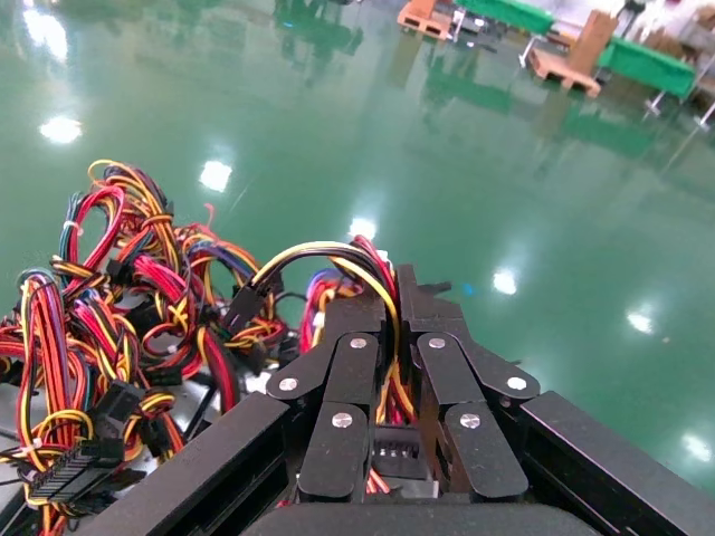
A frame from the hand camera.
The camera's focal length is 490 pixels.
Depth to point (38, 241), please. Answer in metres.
1.75 m
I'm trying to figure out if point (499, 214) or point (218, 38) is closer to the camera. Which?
point (499, 214)
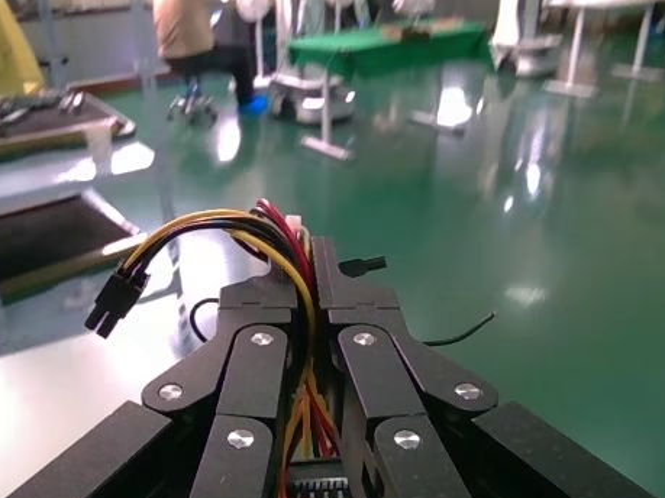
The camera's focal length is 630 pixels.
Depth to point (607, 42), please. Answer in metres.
6.55 m
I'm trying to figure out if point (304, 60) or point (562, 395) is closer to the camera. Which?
point (562, 395)
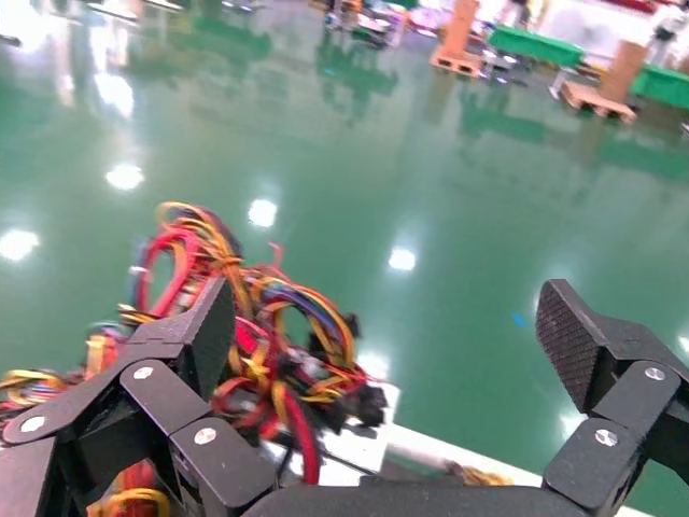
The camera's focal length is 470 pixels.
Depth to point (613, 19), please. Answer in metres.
5.98 m
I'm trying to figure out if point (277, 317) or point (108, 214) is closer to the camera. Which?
point (277, 317)
